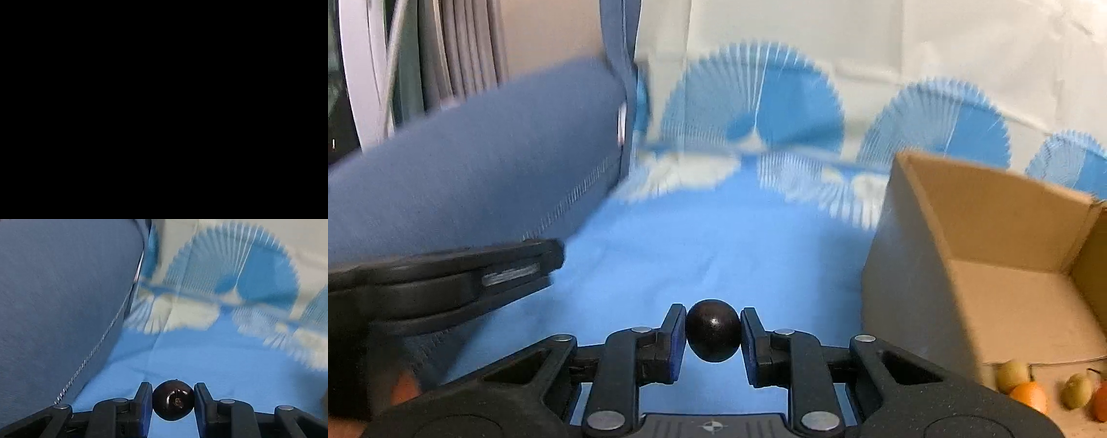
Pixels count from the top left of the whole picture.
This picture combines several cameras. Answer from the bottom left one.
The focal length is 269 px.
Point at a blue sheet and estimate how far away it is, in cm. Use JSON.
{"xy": [203, 364], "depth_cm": 37.4}
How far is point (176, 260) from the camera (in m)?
0.502
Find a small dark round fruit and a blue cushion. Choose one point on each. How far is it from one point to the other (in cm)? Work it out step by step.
Small dark round fruit: pixel (173, 402), depth ~ 13.3 cm
Blue cushion: pixel (1, 314), depth ~ 14.5 cm
Gap across the image ~ 11.8 cm
Depth gap = 14.5 - 13.3 = 1.2 cm
Distance = sqrt(gap across the image**2 + depth gap**2) = sqrt(11.8**2 + 1.2**2) = 11.9 cm
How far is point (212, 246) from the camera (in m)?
0.492
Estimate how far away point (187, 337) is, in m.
0.430
